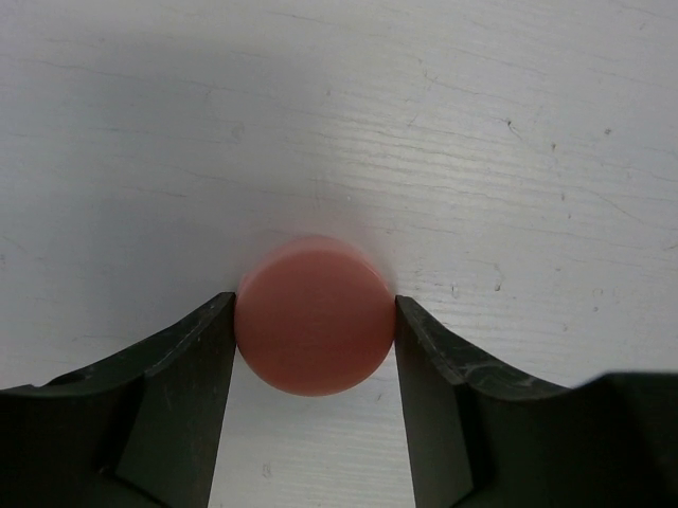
camera depth of the point at (451, 148)	144 mm
estimated 3D distance, the point at (424, 223) to the point at (28, 40)	139 mm
estimated depth of the point at (28, 40)	125 mm
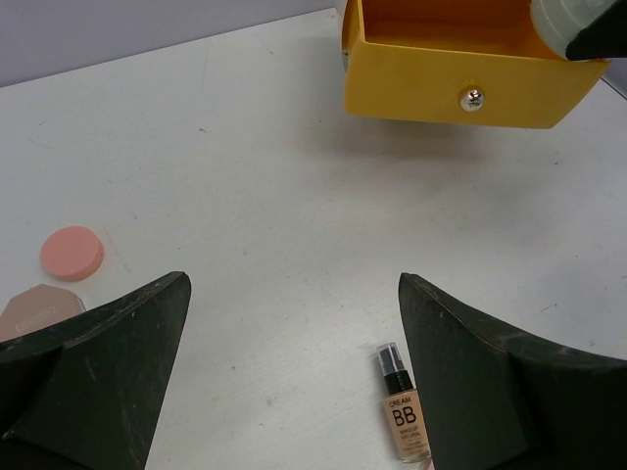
camera depth of the point at (425, 113)	371 mm
estimated 3D distance, the point at (82, 229) to the point at (361, 421)	330 mm
estimated depth of the point at (82, 229)	390 mm
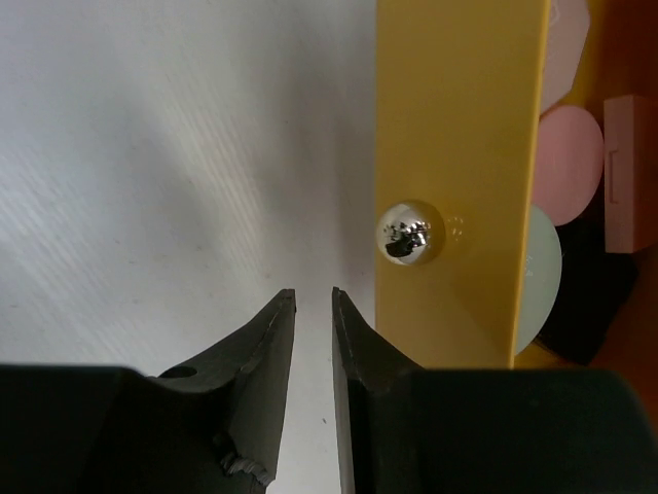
camera depth of the point at (564, 61)	151 mm
estimated 3D distance, the point at (596, 77) to the point at (564, 61)	58 mm
estimated depth of the point at (306, 92)	245 mm
